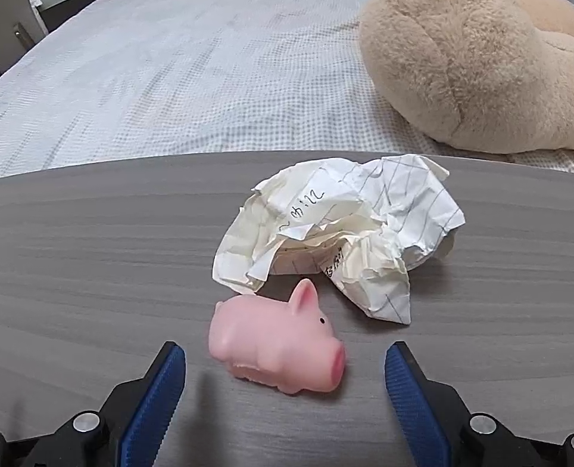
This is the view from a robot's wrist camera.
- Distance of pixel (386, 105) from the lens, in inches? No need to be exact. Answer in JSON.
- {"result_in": 16}
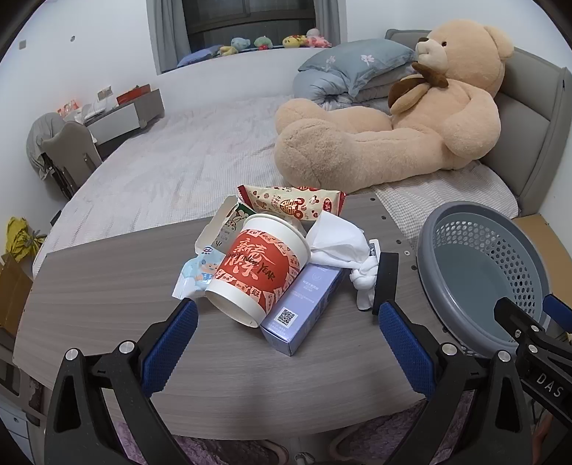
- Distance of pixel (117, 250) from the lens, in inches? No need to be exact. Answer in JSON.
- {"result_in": 12}
